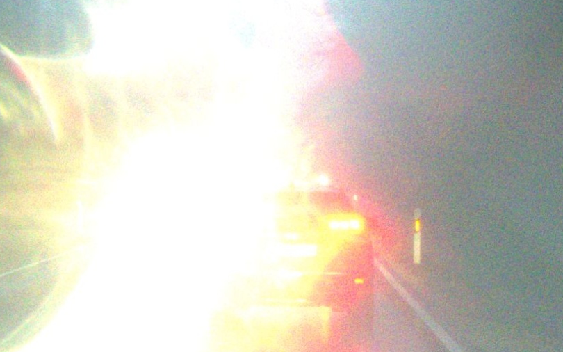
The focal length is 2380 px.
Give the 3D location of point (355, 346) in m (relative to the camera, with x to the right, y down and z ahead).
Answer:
(0.75, 1.71, 23.98)

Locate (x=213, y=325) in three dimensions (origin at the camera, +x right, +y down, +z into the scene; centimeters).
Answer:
(-68, 150, 2406)

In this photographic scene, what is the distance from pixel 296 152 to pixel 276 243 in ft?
3.07

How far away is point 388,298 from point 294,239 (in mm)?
1116

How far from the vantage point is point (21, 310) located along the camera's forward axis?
45.9 m

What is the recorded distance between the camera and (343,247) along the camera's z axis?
78.7 ft

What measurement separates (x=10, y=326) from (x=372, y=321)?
74.4ft

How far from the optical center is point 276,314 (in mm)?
24032

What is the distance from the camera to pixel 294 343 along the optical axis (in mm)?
23989

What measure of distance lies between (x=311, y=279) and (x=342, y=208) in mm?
799

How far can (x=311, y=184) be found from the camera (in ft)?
78.9

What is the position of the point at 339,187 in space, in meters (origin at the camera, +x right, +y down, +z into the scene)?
(0.58, 0.11, 24.00)

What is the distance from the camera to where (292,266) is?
23916 mm

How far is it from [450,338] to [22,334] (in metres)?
22.6

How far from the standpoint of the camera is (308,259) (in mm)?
23969

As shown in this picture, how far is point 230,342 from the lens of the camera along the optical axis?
2399 centimetres

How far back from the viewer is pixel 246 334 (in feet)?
78.9

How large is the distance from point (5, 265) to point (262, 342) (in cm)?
2210
